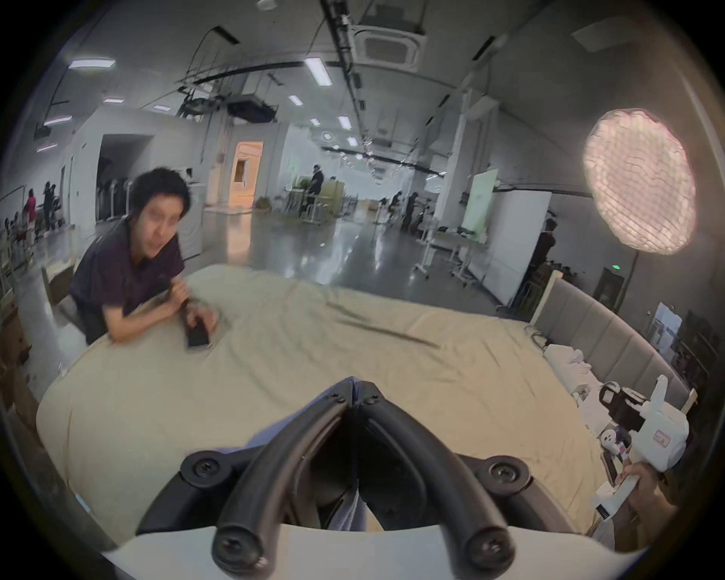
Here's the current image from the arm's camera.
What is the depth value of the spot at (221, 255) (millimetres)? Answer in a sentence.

The camera sees the spot at (221, 255) at a depth of 2526 mm.

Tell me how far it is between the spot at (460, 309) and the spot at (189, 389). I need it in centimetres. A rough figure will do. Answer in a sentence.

The vector from the spot at (460, 309) to the spot at (189, 389) has a length of 251 cm.

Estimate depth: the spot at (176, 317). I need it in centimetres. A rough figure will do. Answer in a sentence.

The range from the camera to the spot at (176, 317) is 55 cm.

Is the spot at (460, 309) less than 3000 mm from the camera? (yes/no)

yes

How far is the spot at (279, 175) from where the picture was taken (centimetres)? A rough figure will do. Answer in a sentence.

The distance between the lens and the spot at (279, 175) is 569 cm.

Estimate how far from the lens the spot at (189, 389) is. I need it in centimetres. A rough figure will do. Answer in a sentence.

The spot at (189, 389) sits 35 cm from the camera.

